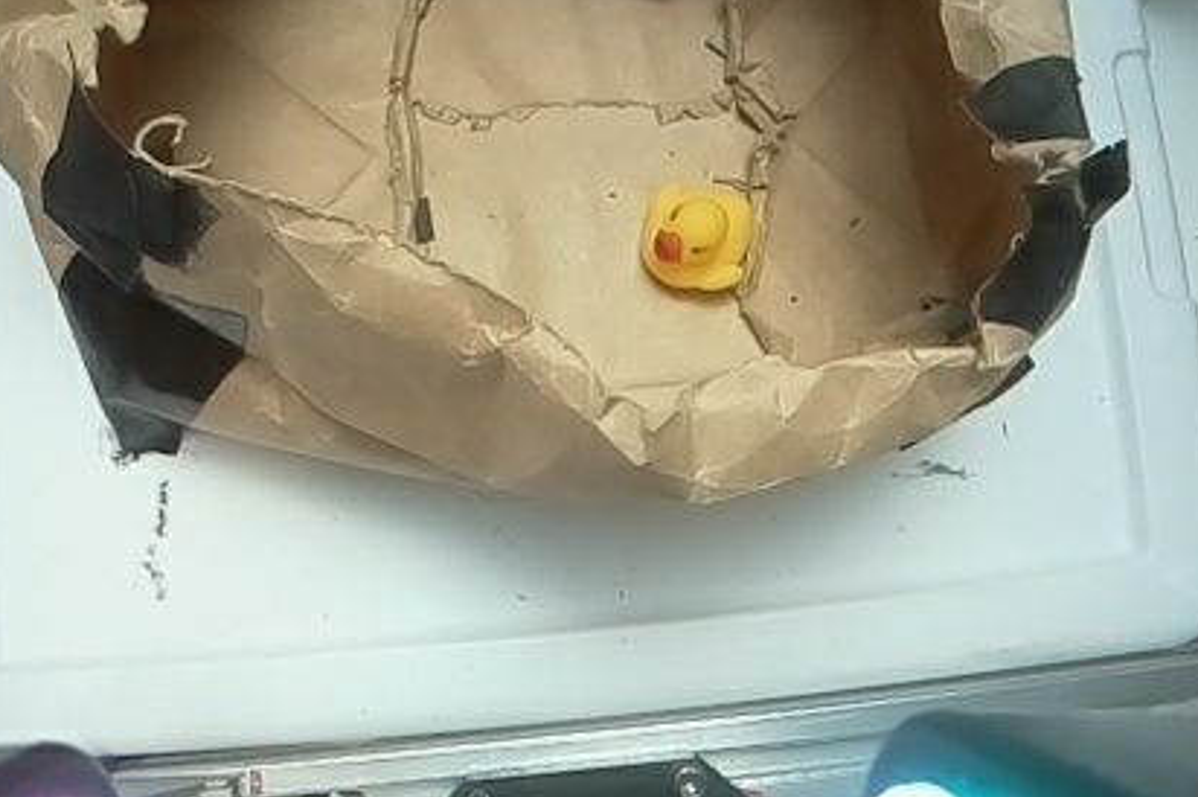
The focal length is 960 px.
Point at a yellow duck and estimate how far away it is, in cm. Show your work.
Pixel: (699, 234)
Endpoints: (691, 290), (702, 189)
Apparent size = √((702 − 691)² + (290 − 189)²) = 102 px
Real size ≈ 3.0 cm
Distance from the camera = focal length × real size ÷ apparent size = 960 × 3.0 ÷ 102 = 28.2 cm
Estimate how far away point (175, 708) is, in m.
0.29
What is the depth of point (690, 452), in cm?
19.6
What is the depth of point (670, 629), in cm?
28.8
